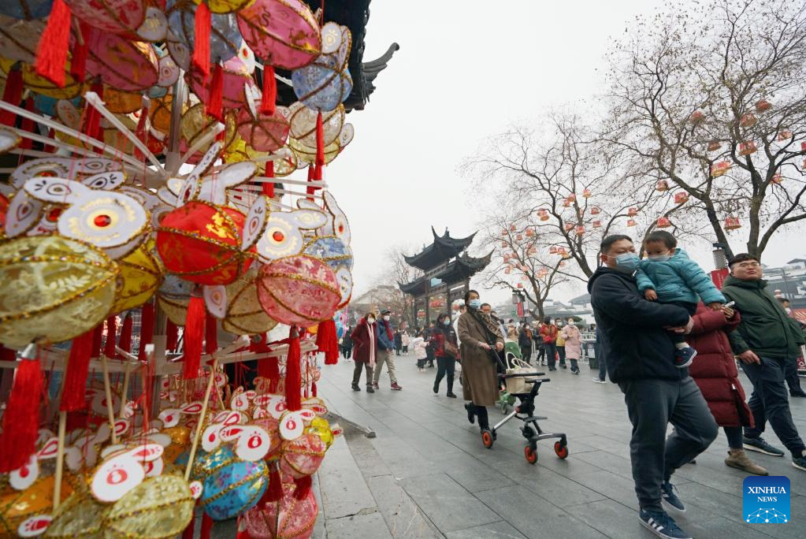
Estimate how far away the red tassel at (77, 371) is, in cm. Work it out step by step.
Endpoints: (82, 334), (71, 412)
Physical size: about 21.0 cm
Size in the image = sqrt((82 - 71)^2 + (412 - 334)^2) = 79 px
Focal length: about 390 px
Depth = focal length * physical size / size in the image = 390 * 21.0 / 79 = 103.7 cm
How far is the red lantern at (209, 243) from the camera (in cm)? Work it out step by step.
Endpoints: (157, 253), (251, 253)
Physical size: about 25.6 cm
Size in the image = 251 - 157 = 94 px
Depth = focal length * physical size / size in the image = 390 * 25.6 / 94 = 106.2 cm
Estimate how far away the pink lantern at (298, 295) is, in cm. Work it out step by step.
Endpoints: (256, 290), (341, 290)
Physical size: about 27.9 cm
Size in the image = 341 - 256 = 85 px
Depth = focal length * physical size / size in the image = 390 * 27.9 / 85 = 128.0 cm
